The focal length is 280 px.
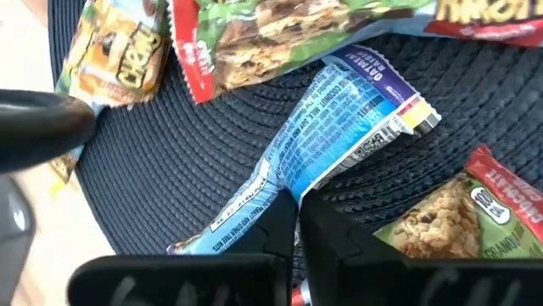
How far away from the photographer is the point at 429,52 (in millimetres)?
95

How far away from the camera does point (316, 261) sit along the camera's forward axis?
7.7cm

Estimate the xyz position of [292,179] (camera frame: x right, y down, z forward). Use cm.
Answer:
(0.7, 0.9, 10.3)

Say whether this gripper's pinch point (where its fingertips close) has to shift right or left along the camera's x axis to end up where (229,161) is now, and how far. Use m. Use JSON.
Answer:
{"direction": "left", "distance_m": 0.032}

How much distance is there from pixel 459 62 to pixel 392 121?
33mm

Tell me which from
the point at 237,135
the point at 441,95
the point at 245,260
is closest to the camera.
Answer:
the point at 245,260

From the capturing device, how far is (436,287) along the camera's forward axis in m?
0.035

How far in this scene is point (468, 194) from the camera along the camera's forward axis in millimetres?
83

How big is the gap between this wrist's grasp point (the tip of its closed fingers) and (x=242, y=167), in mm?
39

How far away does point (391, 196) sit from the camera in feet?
0.348

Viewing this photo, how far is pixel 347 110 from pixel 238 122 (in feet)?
0.192

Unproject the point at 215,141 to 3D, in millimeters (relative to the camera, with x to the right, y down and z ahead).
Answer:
(-29, -7, 142)

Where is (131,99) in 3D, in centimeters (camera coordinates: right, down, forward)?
(-7.9, -3.2, 15.2)

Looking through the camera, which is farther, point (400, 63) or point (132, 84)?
point (132, 84)

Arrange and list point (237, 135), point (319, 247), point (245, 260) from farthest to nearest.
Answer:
point (237, 135)
point (319, 247)
point (245, 260)

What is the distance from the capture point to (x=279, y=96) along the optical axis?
0.123 meters

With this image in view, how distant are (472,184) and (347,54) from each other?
2.29 inches

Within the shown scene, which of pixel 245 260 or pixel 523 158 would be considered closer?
pixel 245 260

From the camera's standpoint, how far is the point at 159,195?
6.52 inches

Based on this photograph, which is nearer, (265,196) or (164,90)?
(265,196)

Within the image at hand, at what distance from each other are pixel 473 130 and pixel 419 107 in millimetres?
23

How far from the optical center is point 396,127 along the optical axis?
0.089 m

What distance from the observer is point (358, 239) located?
6.6cm

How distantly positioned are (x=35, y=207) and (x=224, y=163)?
215 mm

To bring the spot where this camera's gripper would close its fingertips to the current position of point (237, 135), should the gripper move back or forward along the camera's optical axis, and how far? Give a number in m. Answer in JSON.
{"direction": "forward", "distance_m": 0.026}

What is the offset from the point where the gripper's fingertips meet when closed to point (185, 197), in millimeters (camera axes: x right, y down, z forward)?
(-60, 5, 47)
